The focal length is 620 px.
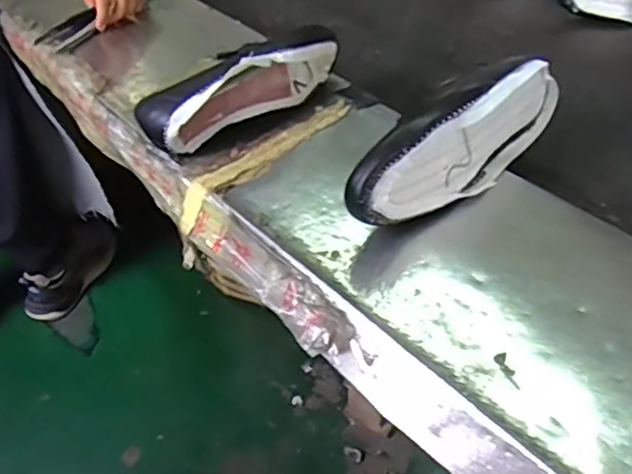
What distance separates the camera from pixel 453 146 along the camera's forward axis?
516 millimetres

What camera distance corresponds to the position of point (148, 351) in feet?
4.173

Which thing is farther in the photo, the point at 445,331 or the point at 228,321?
the point at 228,321

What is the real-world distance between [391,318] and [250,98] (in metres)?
0.277

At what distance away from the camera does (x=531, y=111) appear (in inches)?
24.14

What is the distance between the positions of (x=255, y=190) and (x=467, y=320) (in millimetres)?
235

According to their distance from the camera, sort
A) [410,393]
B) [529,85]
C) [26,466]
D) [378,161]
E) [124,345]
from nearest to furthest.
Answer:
[410,393] → [378,161] → [529,85] → [26,466] → [124,345]

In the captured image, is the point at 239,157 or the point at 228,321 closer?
the point at 239,157

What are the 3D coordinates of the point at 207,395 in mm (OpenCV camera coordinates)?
(-211, 308, 1190)

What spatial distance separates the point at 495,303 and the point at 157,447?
2.783 ft

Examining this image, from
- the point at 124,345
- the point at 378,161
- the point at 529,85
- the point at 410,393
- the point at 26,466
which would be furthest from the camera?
the point at 124,345

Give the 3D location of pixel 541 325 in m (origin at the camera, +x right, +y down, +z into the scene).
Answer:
(0.165, 0.065, 0.462)

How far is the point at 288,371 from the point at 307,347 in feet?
2.460

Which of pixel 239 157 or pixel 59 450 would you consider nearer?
pixel 239 157

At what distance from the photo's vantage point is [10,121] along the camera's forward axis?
1009mm

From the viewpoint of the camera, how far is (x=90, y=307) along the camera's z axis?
1.362 m

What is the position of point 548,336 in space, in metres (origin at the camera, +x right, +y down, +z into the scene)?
(0.167, 0.072, 0.455)

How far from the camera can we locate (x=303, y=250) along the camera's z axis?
535 mm

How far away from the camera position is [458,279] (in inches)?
19.72

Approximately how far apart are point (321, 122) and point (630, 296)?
34.0 cm

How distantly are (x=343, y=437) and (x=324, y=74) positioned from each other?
2.351 feet

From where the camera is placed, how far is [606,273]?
49.4cm

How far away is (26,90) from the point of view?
0.994 metres
